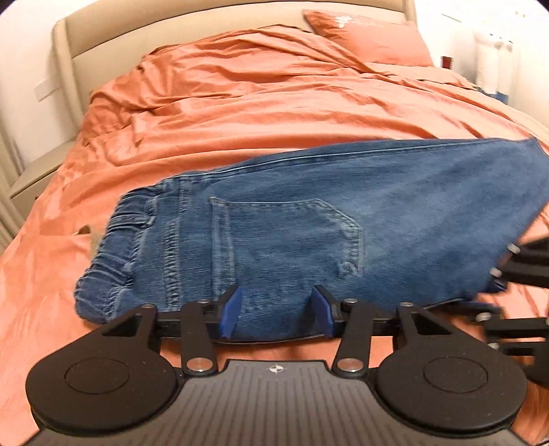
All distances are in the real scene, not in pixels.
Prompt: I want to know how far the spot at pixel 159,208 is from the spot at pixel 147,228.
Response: Roughly 0.030 m.

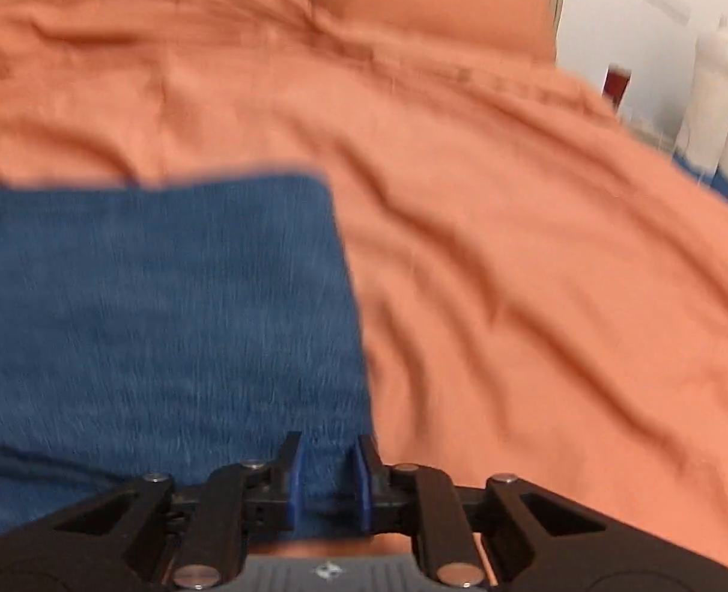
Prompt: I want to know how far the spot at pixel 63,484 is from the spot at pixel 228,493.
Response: Roughly 0.091 m.

